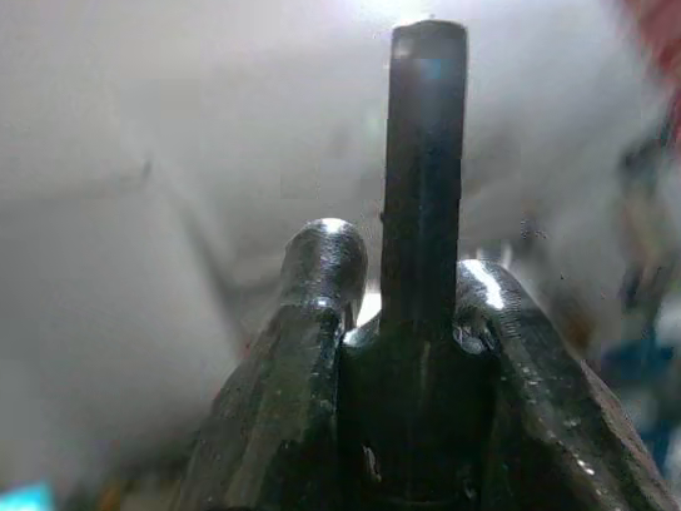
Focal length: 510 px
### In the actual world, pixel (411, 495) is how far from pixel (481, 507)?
9 millimeters

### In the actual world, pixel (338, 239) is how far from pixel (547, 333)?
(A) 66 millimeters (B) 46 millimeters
B

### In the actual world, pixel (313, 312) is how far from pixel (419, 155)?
25 millimeters

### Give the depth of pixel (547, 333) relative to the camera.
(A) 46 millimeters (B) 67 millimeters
B

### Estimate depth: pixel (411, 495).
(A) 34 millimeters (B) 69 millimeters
B

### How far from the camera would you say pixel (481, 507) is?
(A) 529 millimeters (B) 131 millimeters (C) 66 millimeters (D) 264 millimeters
C

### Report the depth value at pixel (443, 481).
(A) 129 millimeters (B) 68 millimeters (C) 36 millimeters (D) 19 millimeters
B

